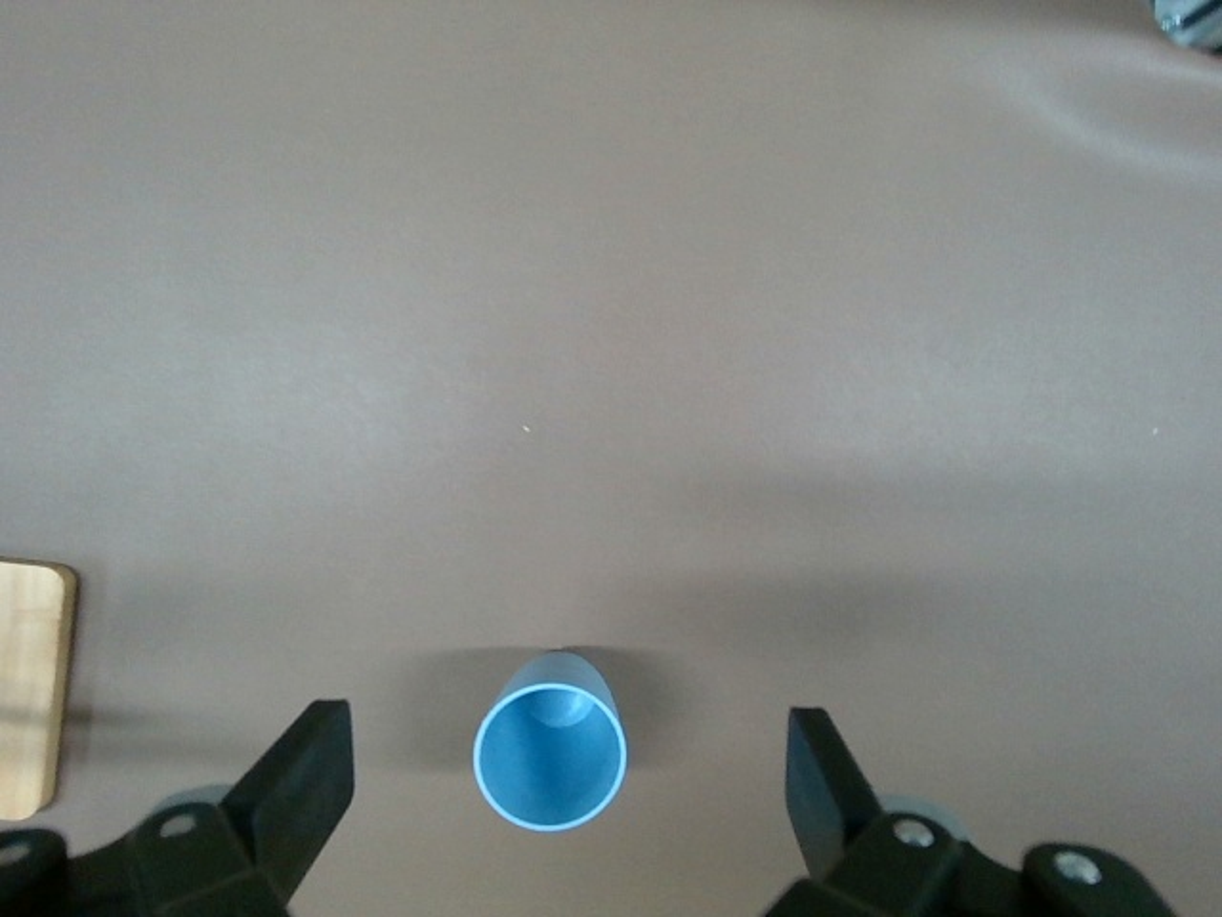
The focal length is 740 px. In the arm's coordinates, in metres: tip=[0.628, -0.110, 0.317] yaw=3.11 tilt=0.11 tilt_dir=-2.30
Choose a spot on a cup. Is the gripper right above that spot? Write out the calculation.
Cup: at (548, 755)
Where the gripper would land: (567, 561)
Gap right in the image ~ -0.014 m
Gap up in the image ~ -0.116 m
Image right, in the arm's axes = (cos(yaw), sin(yaw)) = (cos(3.11), sin(3.11)) = (-1.000, 0.032)
Image up, in the arm's axes = (-sin(yaw), cos(yaw)) = (-0.032, -1.000)
Move = gap right * image right + gap up * image up = -0.014 * (-1.000, 0.032) + (-0.116) * (-0.032, -1.000) = (0.018, 0.116) m
Target = tip + move = (0.628, -0.110) + (0.018, 0.116) = (0.646, 0.006) m
Length of the move = sqrt(0.018**2 + 0.116**2) = 0.117 m
Lined up (within 0.02 m)? 0.117 >= 0.02, so no
